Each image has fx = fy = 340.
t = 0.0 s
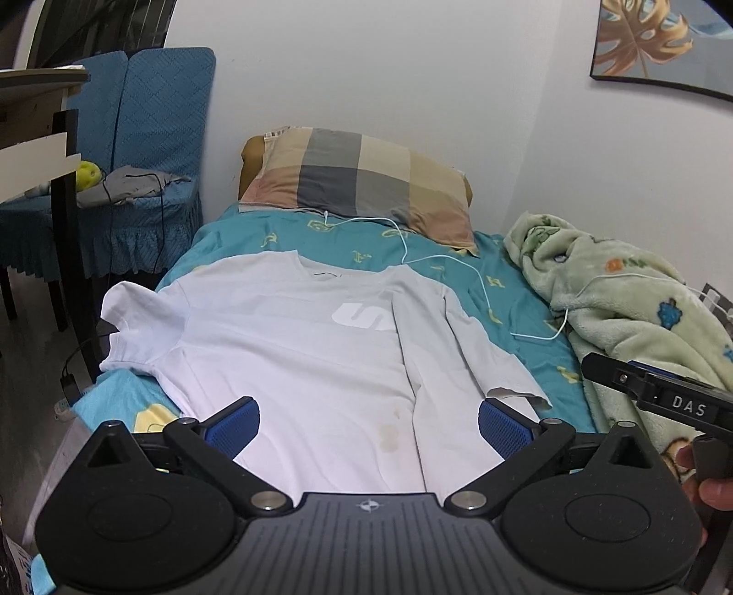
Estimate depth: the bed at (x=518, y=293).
about 30.6in

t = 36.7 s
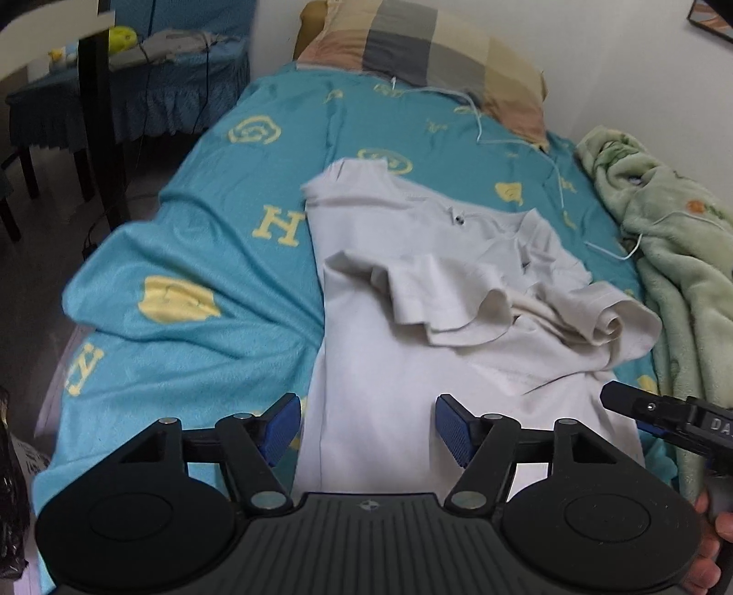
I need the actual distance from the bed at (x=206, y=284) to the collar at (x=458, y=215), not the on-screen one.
about 9.9in

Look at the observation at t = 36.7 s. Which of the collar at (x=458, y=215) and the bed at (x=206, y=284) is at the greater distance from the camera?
the collar

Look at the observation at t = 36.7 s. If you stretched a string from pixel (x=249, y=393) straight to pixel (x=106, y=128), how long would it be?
about 26.3in

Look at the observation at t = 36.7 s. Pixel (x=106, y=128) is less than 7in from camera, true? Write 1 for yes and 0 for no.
0

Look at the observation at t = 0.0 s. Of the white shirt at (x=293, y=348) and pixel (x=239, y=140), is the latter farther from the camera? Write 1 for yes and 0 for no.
1

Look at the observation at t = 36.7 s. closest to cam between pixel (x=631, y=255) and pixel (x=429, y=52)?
pixel (x=631, y=255)

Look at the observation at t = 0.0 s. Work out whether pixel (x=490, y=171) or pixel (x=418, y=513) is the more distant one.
pixel (x=490, y=171)

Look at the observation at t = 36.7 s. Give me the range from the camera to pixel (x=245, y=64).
about 32.0in

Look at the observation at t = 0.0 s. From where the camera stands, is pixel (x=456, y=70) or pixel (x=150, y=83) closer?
pixel (x=150, y=83)

